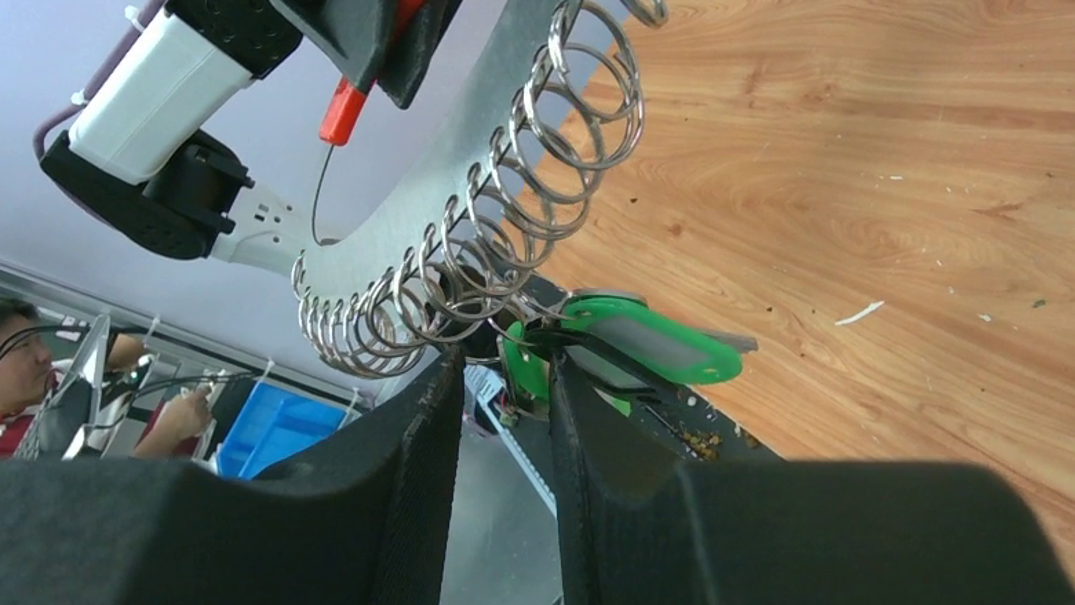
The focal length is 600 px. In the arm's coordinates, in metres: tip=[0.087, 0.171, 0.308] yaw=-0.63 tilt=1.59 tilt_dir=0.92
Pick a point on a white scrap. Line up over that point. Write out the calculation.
White scrap: at (877, 303)
Where the gripper would land: (958, 585)
Gap right in the picture ≈ 0.026 m (as if seen from straight overhead; perspective puts the point's pixel left of the landing spot)
Gap up in the picture ≈ 0.168 m
Picture right, in the arm's axes = (cos(yaw), sin(yaw)) = (cos(-0.63), sin(-0.63)) = (0.808, -0.589)
Picture up, in the arm's axes = (-sin(yaw), cos(yaw)) = (0.589, 0.808)
Move = gap right × picture right + gap up × picture up = 0.026 × (0.808, -0.589) + 0.168 × (0.589, 0.808) = (0.120, 0.120) m
Target = tip + move = (0.087, 0.171) + (0.120, 0.120) = (0.207, 0.291) m
Length of the move = √(0.120² + 0.120²) = 0.170 m
Lined up to begin with (within 0.02 m)? 0.170 ≥ 0.02, so no
